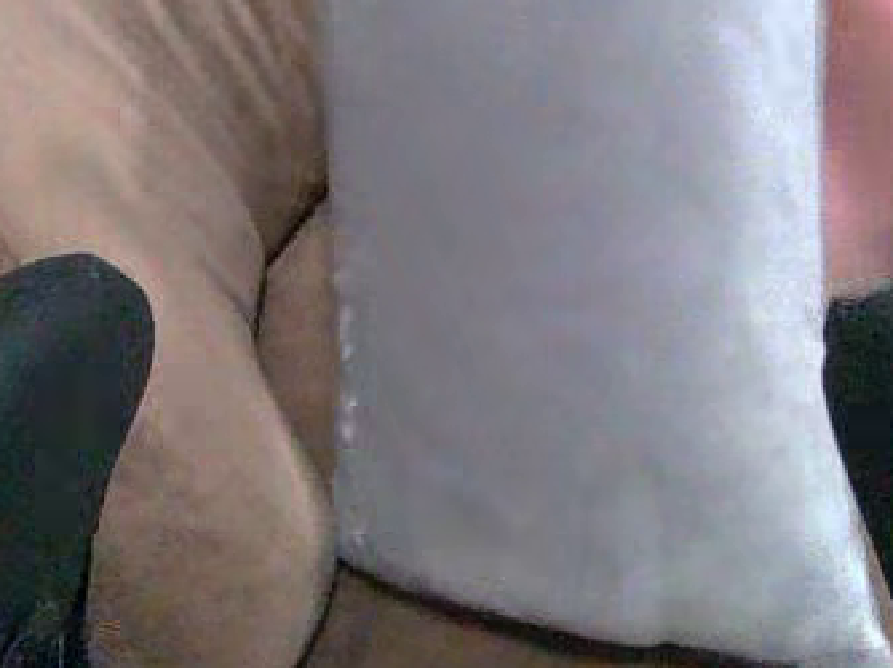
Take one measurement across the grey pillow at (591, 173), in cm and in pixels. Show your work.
Physical size ≈ 21.8 cm
Edges: (332, 179), (818, 168)
Size in the image = √((818 − 332)² + (179 − 168)²) = 486 px
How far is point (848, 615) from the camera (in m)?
0.431
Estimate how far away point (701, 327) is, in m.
0.429
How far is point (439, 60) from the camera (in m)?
0.484
